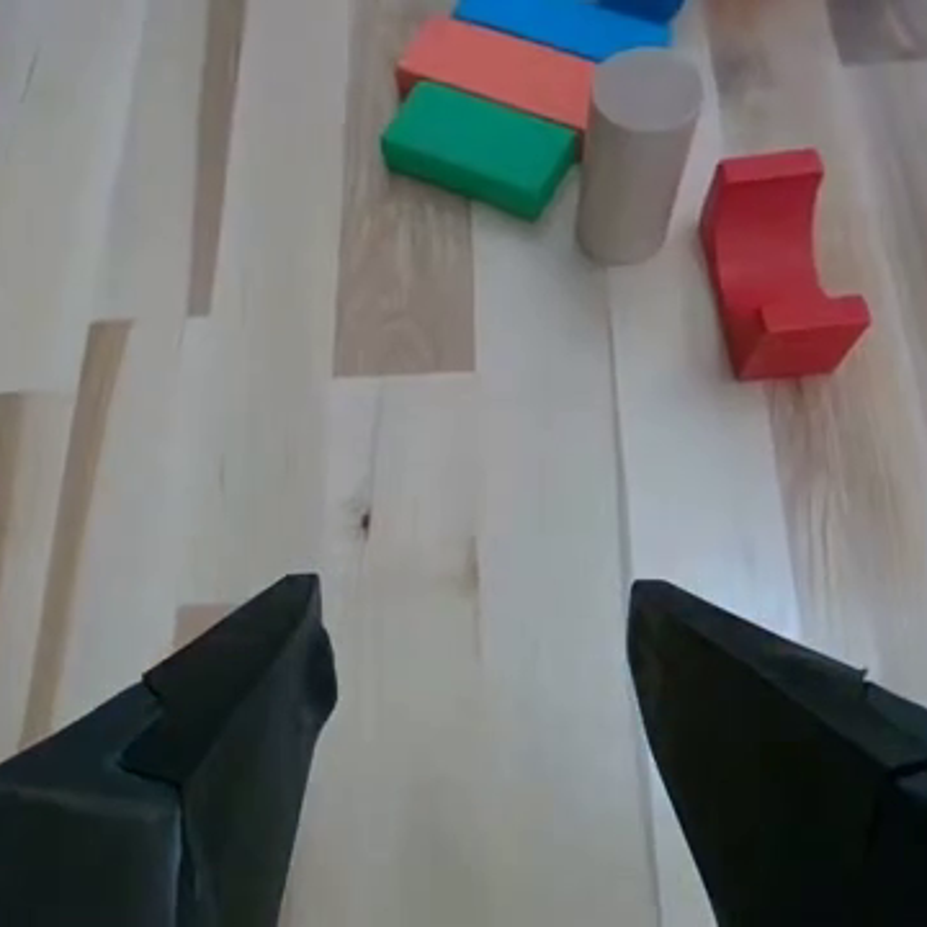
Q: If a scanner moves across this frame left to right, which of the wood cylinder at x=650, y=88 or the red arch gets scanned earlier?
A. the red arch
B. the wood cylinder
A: B. the wood cylinder
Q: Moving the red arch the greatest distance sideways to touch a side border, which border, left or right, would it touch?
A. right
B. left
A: B. left
